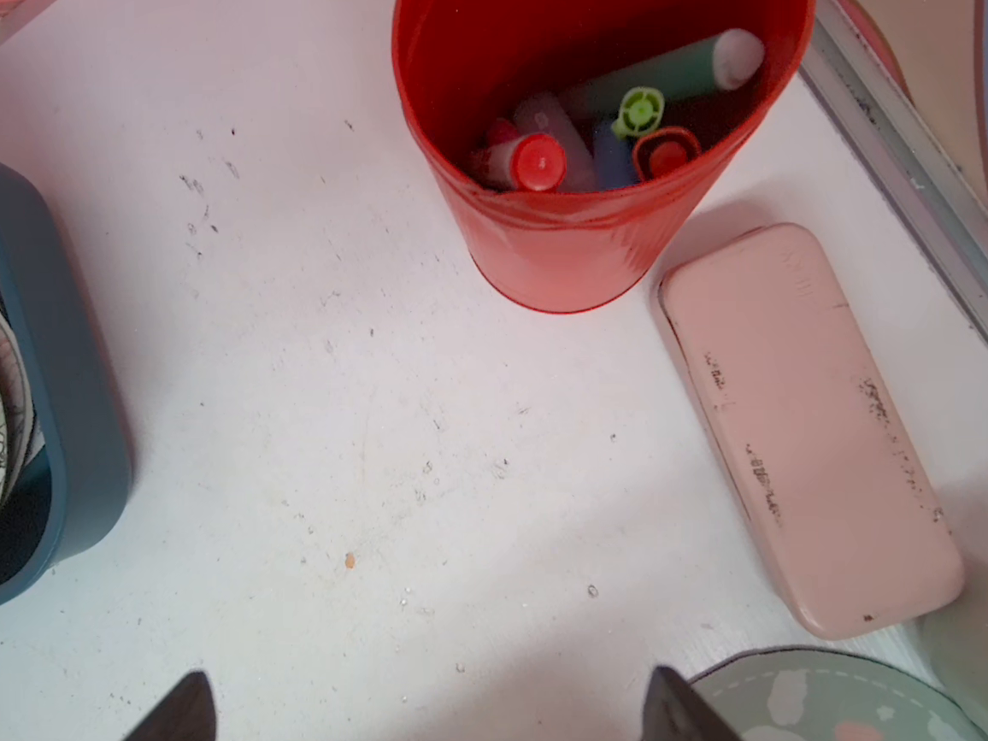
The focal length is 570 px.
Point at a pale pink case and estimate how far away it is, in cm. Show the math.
Position in the image: (847, 523)
Opposite edges: (730, 471), (891, 399)
Size in pixels = √((891 − 730)² + (471 − 399)²) = 176 px
Actual size ≈ 7.4 cm
Depth = focal length × actual size ÷ size in pixels = 570 × 7.4 ÷ 176 = 24.0 cm
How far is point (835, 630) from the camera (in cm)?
24.4
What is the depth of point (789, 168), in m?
0.29
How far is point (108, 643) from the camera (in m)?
0.33
